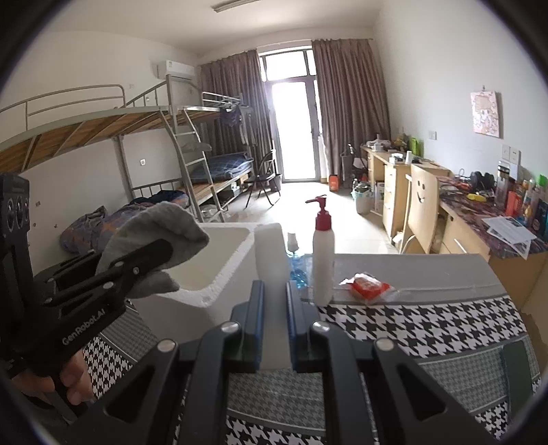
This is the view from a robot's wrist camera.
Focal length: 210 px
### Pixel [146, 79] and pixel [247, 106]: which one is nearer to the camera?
Pixel [146, 79]

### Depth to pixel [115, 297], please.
Roughly 9 cm

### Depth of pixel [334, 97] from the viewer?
Roughly 290 cm

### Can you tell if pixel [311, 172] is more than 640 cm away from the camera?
No

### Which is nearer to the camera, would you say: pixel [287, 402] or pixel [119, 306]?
Pixel [119, 306]

